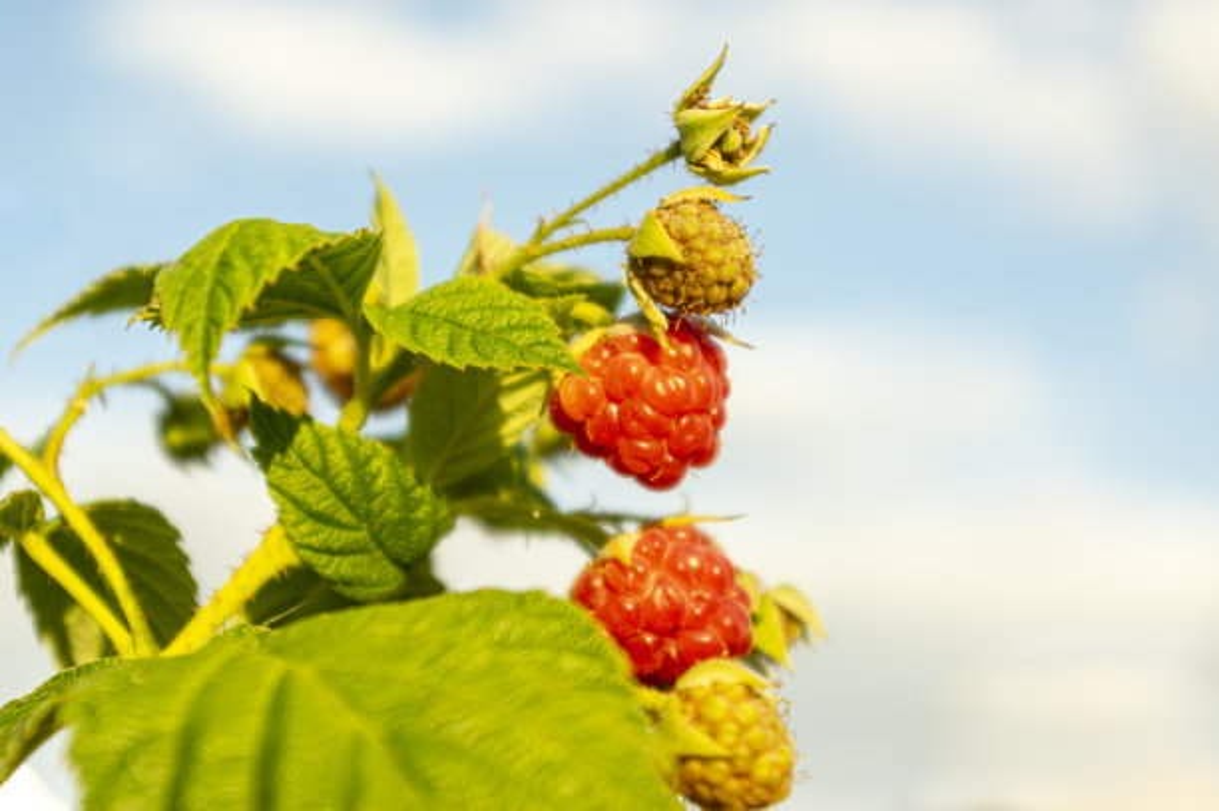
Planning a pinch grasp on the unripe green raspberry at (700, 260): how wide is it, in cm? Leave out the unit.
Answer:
1.3
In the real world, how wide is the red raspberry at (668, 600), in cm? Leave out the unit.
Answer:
1.9
